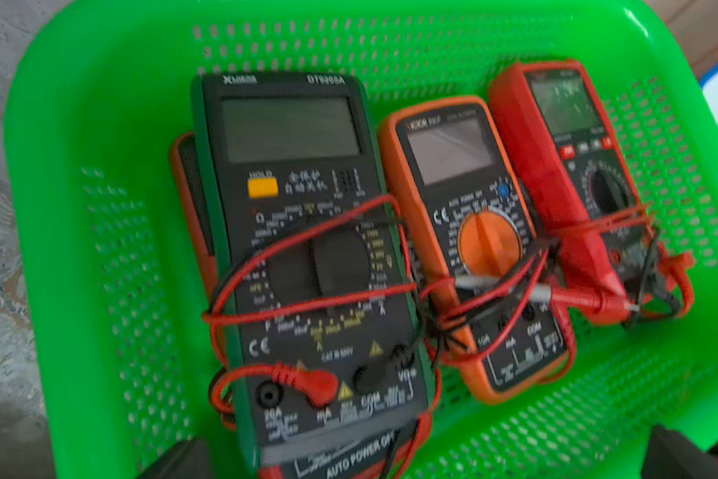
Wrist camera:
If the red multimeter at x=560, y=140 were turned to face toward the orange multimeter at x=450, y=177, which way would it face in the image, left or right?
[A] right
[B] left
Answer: B
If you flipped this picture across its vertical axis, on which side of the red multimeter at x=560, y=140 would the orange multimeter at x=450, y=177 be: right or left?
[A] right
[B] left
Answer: A
